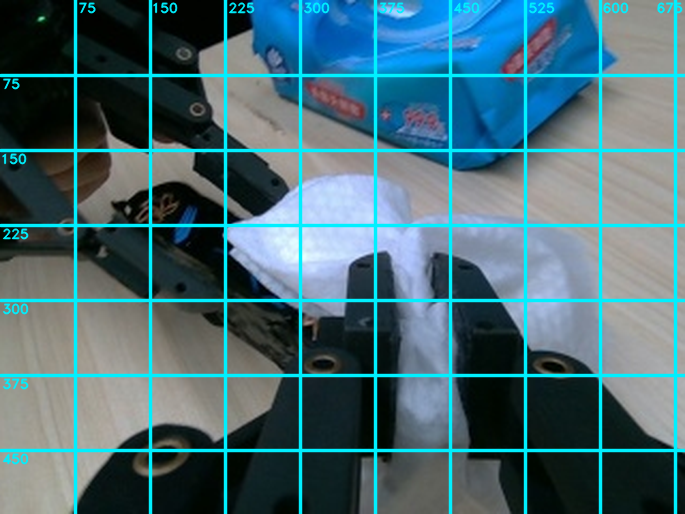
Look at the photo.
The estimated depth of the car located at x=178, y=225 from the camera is 16.5 centimeters.
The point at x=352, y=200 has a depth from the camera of 10.5 centimeters.
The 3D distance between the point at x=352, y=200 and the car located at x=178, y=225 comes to 8.4 centimeters.
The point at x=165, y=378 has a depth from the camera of 20.1 centimeters.
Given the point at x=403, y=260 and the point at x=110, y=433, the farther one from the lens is the point at x=110, y=433.
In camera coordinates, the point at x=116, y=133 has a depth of 19.5 centimeters.
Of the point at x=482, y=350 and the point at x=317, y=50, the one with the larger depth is the point at x=317, y=50.
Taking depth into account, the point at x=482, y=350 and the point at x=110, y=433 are 17.3 centimeters apart.
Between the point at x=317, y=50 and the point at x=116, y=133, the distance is 13.7 centimeters.
